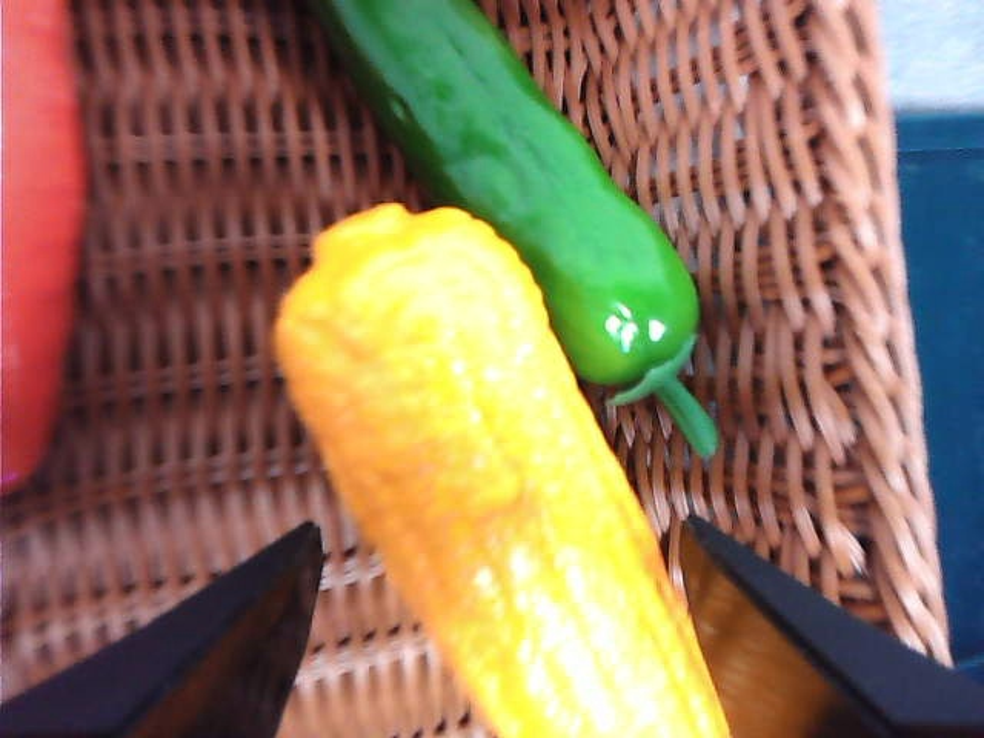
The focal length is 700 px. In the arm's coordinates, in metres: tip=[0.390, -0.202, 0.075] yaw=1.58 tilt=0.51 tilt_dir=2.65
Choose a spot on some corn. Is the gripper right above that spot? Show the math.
Corn: at (478, 508)
Spot straight below the gripper: (509, 537)
Offset right in the image ~ -0.008 m
Offset up in the image ~ 0.006 m
Image right, in the arm's axes = (cos(yaw), sin(yaw)) = (cos(1.58), sin(1.58)) = (-0.009, 1.000)
Image up, in the arm's axes = (-sin(yaw), cos(yaw)) = (-1.000, -0.009)
Move = offset right * image right + offset up * image up = -0.008 * (-0.009, 1.000) + 0.006 * (-1.000, -0.009) = (-0.006, -0.008) m
Target = tip + move = (0.390, -0.202) + (-0.006, -0.008) = (0.384, -0.210) m
Length of the move = sqrt((-0.006)**2 + (-0.008)**2) = 0.010 m
Lined up (within 0.02 m)? 0.010 < 0.02, so yes
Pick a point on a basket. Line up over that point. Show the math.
Basket: at (200, 306)
Spot straight below the gripper: (509, 537)
Offset right in the image ~ -0.058 m
Offset up in the image ~ 0.046 m
Image right, in the arm's axes = (cos(yaw), sin(yaw)) = (cos(1.58), sin(1.58)) = (-0.009, 1.000)
Image up, in the arm's axes = (-sin(yaw), cos(yaw)) = (-1.000, -0.009)
Move = offset right * image right + offset up * image up = -0.058 * (-0.009, 1.000) + 0.046 * (-1.000, -0.009) = (-0.045, -0.058) m
Target = tip + move = (0.390, -0.202) + (-0.045, -0.058) = (0.345, -0.260) m
Length of the move = sqrt((-0.045)**2 + (-0.058)**2) = 0.073 m
Lined up to begin with (within 0.02 m)? 0.073 >= 0.02, so no
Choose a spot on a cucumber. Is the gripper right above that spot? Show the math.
Cucumber: at (523, 169)
Spot straight below the gripper: (509, 537)
Offset right in the image ~ 0.005 m
Offset up in the image ~ 0.069 m
Image right, in the arm's axes = (cos(yaw), sin(yaw)) = (cos(1.58), sin(1.58)) = (-0.009, 1.000)
Image up, in the arm's axes = (-sin(yaw), cos(yaw)) = (-1.000, -0.009)
Move = offset right * image right + offset up * image up = 0.005 * (-0.009, 1.000) + 0.069 * (-1.000, -0.009) = (-0.069, 0.004) m
Target = tip + move = (0.390, -0.202) + (-0.069, 0.004) = (0.321, -0.198) m
Length of the move = sqrt((-0.069)**2 + 0.004**2) = 0.069 m
Lined up (within 0.02 m)? 0.069 >= 0.02, so no
